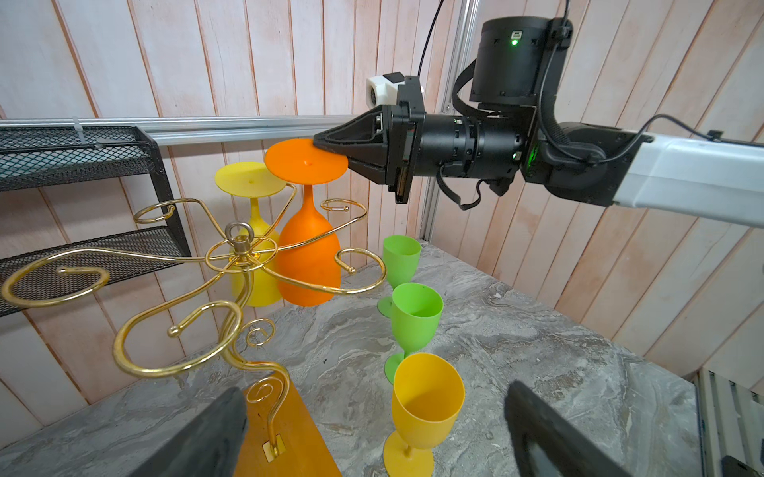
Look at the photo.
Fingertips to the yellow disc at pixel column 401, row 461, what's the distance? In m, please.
0.377m.
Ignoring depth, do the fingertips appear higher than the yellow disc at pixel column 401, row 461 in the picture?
Yes.
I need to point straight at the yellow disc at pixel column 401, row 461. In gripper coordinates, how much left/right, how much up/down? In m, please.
Right: 0.038m, down: 0.345m.
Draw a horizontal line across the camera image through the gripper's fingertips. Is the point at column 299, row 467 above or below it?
Below.
